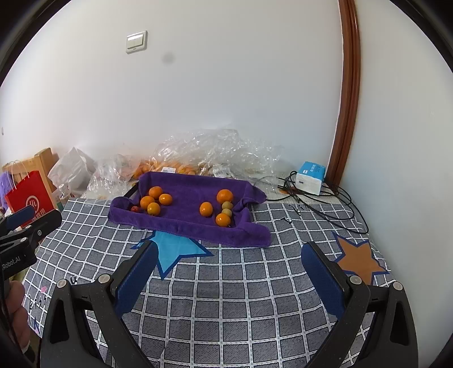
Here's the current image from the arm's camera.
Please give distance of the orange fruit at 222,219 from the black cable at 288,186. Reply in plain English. Straight line: 264 mm.
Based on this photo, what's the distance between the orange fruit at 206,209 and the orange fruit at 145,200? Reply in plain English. About 159 mm apart.
